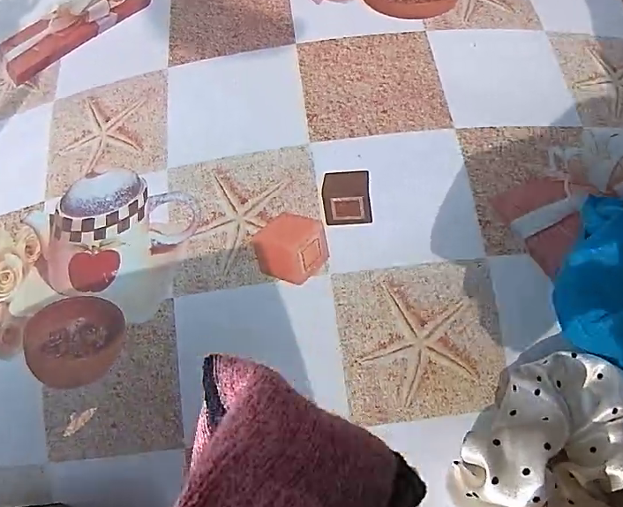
> please estimate depth for point (x=325, y=34)
In meters, please.
0.266 meters or so.
> How far does point (x=521, y=141) lie from the point of view of this shot, in meters?
I'd estimate 0.237 meters.
> depth of point (x=208, y=78) relative to point (x=487, y=288), how much more
In meters, please.
Point (x=208, y=78) sits 0.048 meters further back.
> what is distance of point (x=440, y=357) to the camera
In meters, please.
Looks like 0.205 meters.
> What's the depth of point (x=421, y=402) in this frame, in meters?
I'd estimate 0.200 meters.
> Camera-to-point (x=602, y=353) range, in meters?
The camera is 0.181 meters from point (x=602, y=353).
